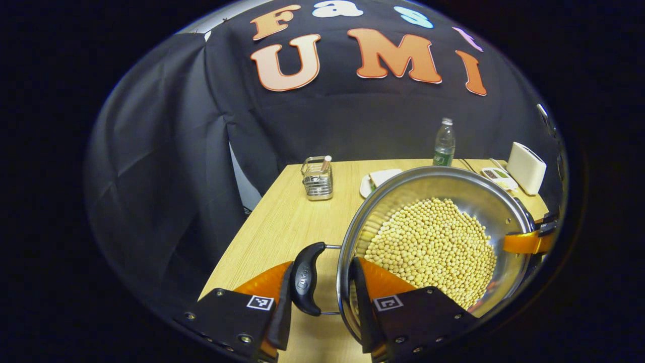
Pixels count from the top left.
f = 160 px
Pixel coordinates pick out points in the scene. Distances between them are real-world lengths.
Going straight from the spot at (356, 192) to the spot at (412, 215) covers 0.18 meters.
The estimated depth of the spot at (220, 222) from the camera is 0.57 meters.
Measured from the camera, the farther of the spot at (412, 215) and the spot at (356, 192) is the spot at (356, 192).
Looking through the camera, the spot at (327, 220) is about 0.30 meters away.
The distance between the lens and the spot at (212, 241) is 0.52 meters.
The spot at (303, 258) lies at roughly 0.13 meters from the camera.
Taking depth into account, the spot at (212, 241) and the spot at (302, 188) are 0.50 meters apart.
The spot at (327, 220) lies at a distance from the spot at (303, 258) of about 0.17 meters.
